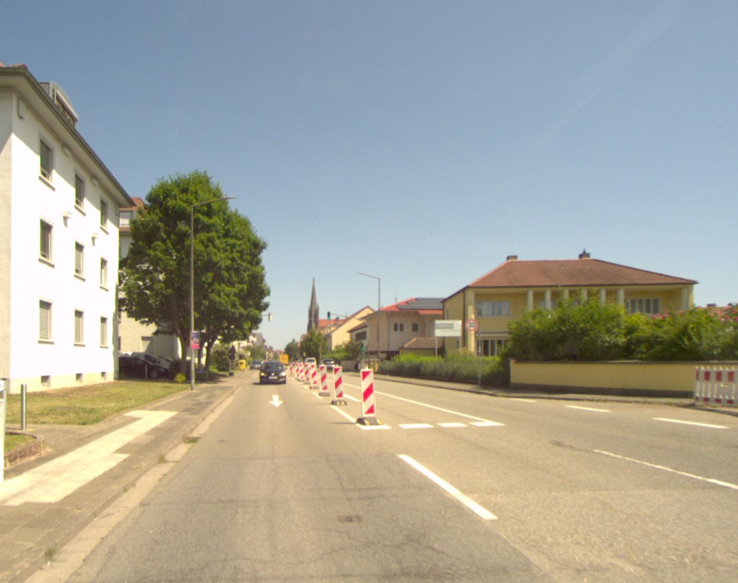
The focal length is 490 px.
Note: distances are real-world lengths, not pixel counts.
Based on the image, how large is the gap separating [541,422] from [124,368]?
26803 mm

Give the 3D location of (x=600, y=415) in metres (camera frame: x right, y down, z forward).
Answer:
(5.59, 3.19, 13.43)

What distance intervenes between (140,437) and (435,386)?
17937 millimetres

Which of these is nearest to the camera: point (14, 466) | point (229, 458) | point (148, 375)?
point (14, 466)

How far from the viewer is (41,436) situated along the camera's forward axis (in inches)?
326

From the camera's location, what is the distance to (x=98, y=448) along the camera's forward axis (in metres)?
7.52

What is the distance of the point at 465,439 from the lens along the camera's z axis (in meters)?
9.52

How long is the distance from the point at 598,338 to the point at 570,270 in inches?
963

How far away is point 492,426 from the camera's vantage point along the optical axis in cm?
1111

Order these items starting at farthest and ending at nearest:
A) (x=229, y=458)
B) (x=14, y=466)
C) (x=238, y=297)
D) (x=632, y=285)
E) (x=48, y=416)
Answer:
1. (x=632, y=285)
2. (x=238, y=297)
3. (x=48, y=416)
4. (x=229, y=458)
5. (x=14, y=466)

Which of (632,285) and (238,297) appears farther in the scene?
(632,285)

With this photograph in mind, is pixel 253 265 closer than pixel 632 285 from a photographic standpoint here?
Yes

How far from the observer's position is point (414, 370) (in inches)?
1439

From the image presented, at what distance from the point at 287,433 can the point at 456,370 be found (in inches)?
801

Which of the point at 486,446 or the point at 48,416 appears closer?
the point at 486,446

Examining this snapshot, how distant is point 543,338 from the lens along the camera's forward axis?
70.1ft

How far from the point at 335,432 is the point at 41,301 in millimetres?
12782

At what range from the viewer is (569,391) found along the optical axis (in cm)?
1954

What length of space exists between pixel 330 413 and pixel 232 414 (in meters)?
3.02

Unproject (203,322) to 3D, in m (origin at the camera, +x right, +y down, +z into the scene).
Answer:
(-10.29, 1.78, 28.41)

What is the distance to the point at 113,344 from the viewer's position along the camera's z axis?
2385 centimetres

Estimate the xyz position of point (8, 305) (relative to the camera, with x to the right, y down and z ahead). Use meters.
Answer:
(-11.56, 0.31, 13.66)

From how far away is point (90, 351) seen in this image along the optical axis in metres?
20.3
